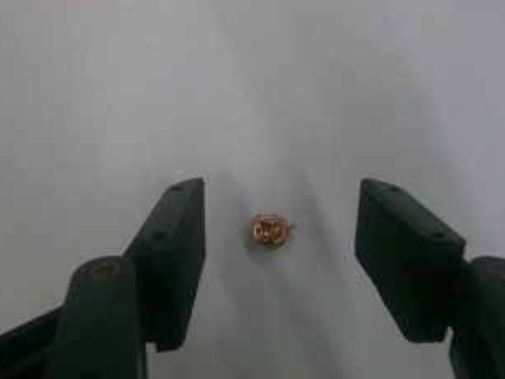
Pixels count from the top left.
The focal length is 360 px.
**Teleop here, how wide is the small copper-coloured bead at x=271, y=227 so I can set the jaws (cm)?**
around 1.2cm

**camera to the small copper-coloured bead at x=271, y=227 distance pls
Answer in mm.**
around 123mm

